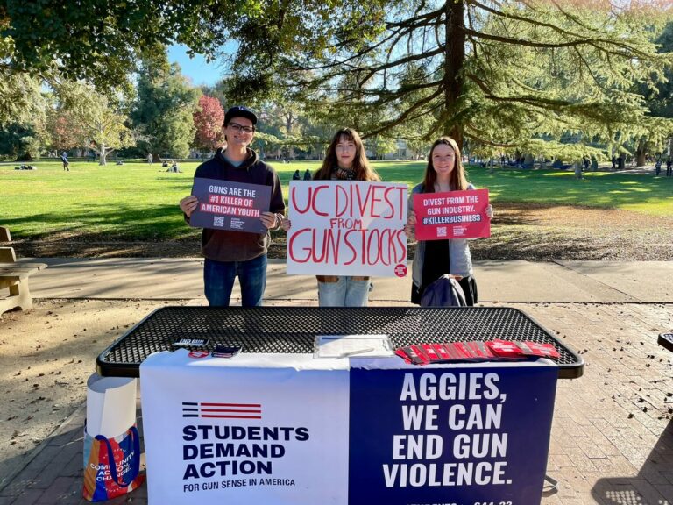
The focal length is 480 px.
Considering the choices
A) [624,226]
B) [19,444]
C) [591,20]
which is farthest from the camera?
[624,226]

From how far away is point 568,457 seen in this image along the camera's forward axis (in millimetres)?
3033

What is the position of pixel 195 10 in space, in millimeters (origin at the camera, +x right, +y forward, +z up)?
(-1801, 6090, 3091)

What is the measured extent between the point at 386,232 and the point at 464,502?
199cm

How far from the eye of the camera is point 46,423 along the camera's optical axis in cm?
339

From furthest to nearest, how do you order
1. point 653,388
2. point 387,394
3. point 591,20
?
point 591,20
point 653,388
point 387,394

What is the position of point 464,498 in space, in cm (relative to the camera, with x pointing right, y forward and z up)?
(60, 224, -116)

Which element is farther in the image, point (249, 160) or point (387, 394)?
point (249, 160)

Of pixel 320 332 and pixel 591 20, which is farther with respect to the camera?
pixel 591 20

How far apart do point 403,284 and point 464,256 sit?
11.3ft

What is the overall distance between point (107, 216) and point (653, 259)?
1379 cm

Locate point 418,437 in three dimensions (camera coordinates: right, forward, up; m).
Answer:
(0.38, 2.18, -0.85)

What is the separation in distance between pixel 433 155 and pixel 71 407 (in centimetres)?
332

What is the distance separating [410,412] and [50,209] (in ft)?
56.3

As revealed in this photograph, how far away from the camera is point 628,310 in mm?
5930

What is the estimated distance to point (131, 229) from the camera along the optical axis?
1197 cm

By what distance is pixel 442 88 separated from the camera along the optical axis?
36.4 ft

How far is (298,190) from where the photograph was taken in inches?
143

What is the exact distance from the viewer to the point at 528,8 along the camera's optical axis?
34.4 feet

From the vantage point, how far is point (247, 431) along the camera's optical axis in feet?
7.09

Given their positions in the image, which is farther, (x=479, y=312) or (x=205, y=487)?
(x=479, y=312)

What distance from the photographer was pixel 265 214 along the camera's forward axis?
11.1 feet

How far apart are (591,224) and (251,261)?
12647 millimetres
